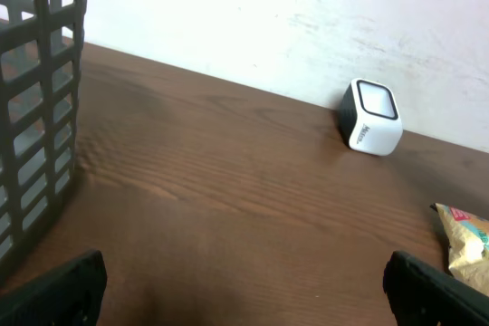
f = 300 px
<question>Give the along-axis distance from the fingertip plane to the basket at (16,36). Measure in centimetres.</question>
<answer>7</answer>
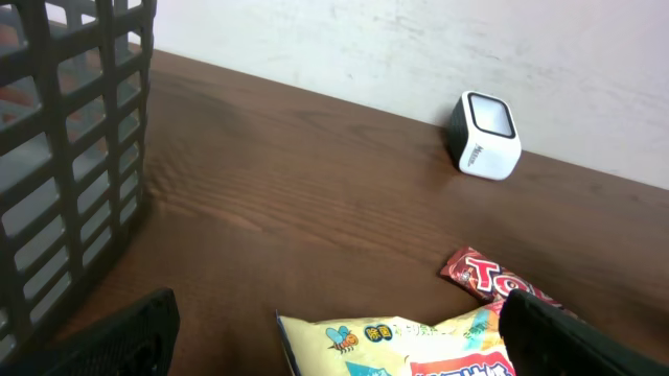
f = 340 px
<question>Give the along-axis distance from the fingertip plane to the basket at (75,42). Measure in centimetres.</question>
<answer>7</answer>
